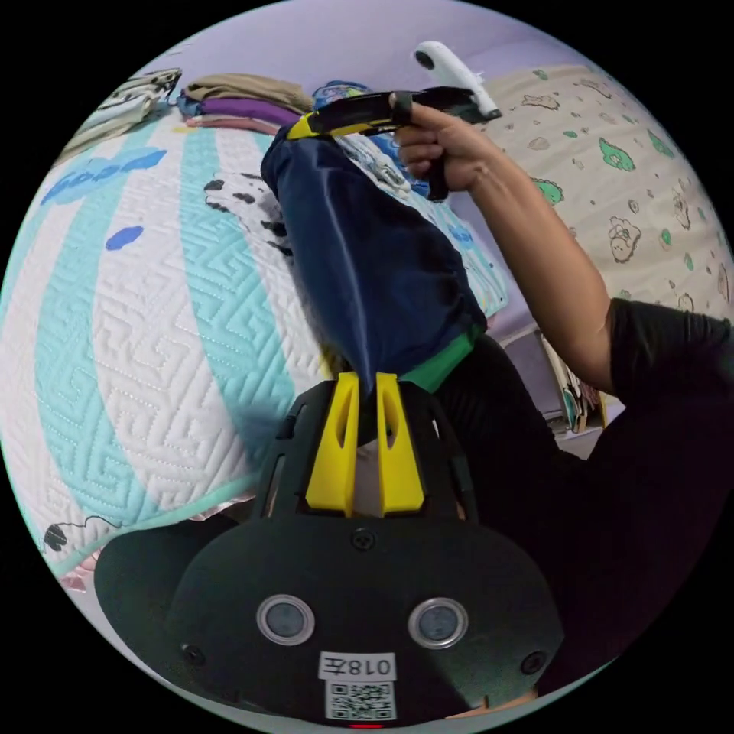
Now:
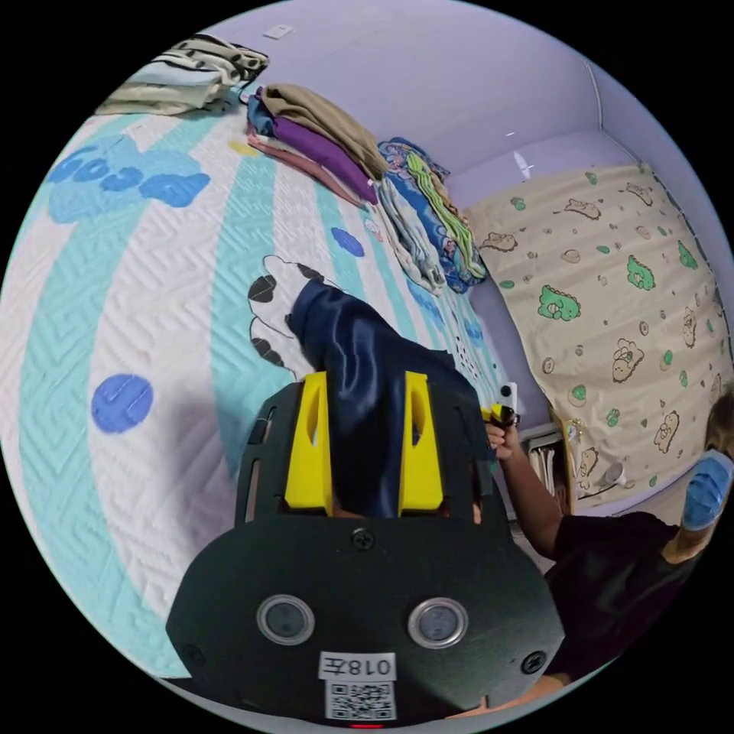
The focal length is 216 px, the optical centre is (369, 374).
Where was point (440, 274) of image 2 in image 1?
[398, 176]
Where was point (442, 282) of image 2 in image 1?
[403, 183]
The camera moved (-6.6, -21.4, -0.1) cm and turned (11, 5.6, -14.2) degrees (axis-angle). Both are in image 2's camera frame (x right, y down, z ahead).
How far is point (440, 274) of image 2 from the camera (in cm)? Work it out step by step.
In image 1: (398, 176)
Lens distortion: too large to triangulate
Estimated depth ~ 78.0 cm
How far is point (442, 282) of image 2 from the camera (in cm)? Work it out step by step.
In image 1: (403, 183)
Lens distortion: too large to triangulate
Estimated depth ~ 83.7 cm
